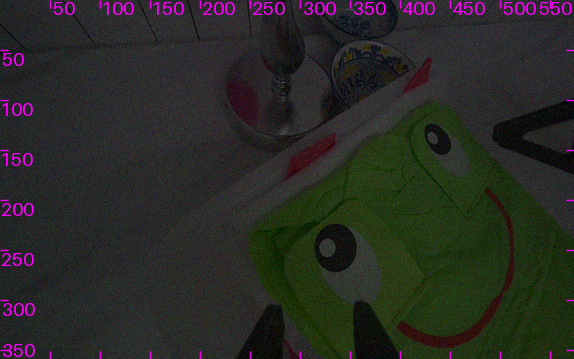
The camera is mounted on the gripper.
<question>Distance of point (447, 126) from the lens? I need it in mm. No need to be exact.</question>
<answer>210</answer>
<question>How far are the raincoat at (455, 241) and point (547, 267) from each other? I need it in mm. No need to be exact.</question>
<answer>87</answer>
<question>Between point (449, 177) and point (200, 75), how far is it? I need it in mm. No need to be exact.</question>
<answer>320</answer>
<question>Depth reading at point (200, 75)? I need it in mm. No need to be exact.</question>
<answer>331</answer>
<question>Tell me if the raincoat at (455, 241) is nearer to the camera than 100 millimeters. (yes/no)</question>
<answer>no</answer>
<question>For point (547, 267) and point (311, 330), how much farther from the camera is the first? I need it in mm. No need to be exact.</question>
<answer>38</answer>
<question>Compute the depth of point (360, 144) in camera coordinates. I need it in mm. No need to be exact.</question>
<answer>196</answer>
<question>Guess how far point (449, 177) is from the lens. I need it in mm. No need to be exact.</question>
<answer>191</answer>
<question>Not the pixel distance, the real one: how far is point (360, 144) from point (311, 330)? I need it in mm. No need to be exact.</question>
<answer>134</answer>
